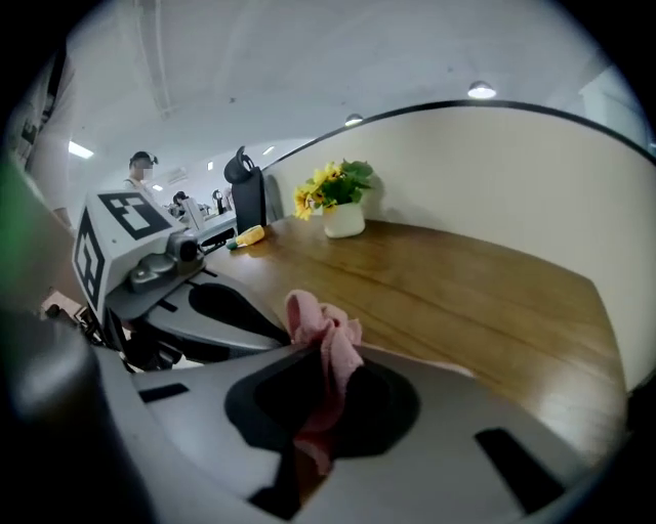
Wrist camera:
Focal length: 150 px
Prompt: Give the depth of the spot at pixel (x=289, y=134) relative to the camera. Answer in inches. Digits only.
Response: 135.2

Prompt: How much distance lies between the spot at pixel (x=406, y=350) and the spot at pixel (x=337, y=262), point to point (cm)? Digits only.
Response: 18.7

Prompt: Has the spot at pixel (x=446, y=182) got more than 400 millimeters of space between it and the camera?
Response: no

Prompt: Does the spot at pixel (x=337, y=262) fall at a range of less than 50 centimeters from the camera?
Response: yes

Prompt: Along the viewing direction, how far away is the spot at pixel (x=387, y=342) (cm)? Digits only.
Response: 14.1

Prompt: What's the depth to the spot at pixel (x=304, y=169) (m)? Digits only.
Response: 0.541

